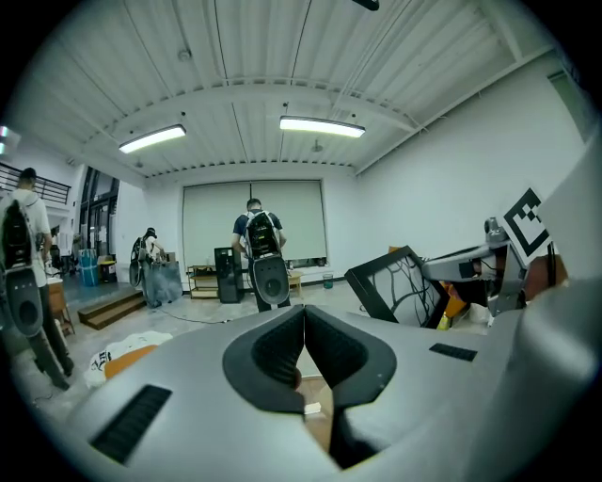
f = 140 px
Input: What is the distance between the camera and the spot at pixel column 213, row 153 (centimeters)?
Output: 243.1cm.
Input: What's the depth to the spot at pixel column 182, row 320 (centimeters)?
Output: 163.5cm.
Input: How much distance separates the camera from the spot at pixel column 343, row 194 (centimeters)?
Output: 363.9cm.
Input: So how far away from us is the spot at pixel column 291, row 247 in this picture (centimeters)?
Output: 349.5cm.
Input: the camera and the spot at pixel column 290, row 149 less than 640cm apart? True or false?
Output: True.
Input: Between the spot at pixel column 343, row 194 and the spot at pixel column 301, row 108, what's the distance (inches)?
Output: 94.3in.
